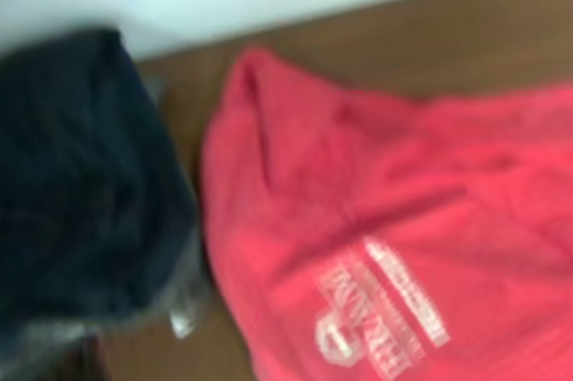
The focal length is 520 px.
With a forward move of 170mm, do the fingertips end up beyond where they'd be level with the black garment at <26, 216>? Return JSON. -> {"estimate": false}
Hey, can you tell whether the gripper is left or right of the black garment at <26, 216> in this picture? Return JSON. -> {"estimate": "right"}
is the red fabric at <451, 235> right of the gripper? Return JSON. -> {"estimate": true}
